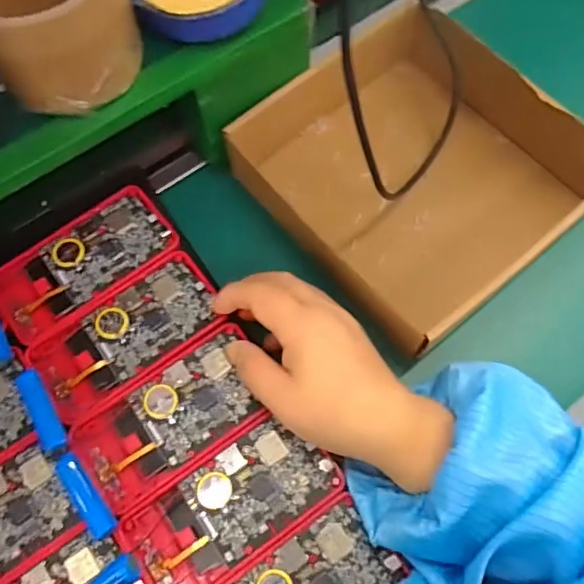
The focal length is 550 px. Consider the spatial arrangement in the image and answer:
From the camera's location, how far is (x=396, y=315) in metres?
0.370

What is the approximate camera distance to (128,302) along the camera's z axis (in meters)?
0.364

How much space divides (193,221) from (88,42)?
146 millimetres

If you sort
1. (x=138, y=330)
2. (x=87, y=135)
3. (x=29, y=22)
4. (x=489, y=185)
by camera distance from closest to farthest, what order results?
(x=29, y=22) → (x=87, y=135) → (x=138, y=330) → (x=489, y=185)

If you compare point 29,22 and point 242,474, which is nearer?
point 29,22

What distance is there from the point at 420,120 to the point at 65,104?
26.5 cm

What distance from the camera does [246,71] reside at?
353 mm

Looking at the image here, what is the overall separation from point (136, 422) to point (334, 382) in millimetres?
128

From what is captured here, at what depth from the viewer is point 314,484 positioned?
0.322 meters

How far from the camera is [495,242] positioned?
39.4cm

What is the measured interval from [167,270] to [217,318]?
50mm

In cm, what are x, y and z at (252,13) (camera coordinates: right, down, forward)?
(-2.4, -16.7, 32.9)

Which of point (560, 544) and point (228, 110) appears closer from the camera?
point (560, 544)

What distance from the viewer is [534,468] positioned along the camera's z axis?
281 millimetres

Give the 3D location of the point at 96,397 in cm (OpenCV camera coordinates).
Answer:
(-12.3, 6.6, 34.5)

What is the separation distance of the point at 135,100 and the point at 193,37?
0.165 ft

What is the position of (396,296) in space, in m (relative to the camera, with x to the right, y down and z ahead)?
(0.072, 0.003, 0.377)

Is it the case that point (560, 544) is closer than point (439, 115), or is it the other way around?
point (560, 544)

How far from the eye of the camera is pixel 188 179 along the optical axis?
0.426 m

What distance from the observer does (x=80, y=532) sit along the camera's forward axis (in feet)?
1.029

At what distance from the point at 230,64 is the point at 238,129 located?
0.046 m

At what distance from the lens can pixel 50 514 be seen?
0.318 m

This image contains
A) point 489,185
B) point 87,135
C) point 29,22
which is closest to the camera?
point 29,22
